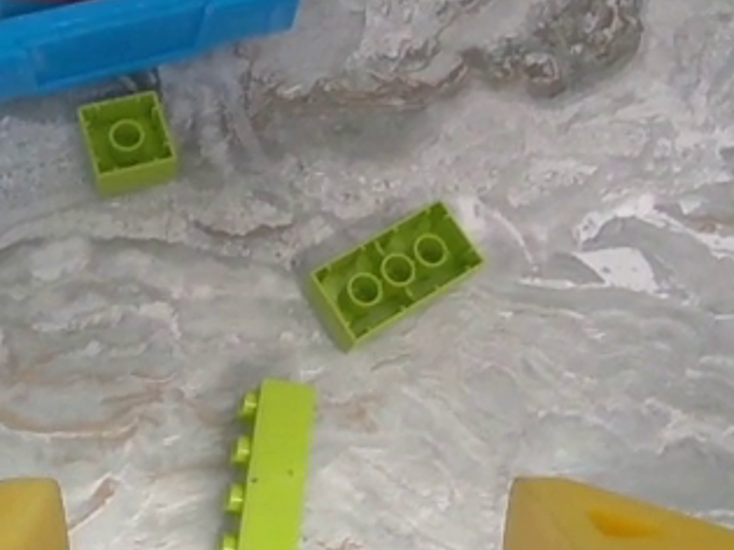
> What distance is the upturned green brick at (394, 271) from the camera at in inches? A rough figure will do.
14
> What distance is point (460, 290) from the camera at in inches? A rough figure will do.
15
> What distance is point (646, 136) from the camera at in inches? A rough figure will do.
17
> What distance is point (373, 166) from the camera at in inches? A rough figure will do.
15
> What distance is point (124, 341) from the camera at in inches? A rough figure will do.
13
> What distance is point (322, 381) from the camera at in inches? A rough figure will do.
14
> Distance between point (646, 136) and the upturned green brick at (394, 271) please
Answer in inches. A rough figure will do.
6
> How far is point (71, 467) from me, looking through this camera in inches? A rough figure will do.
13
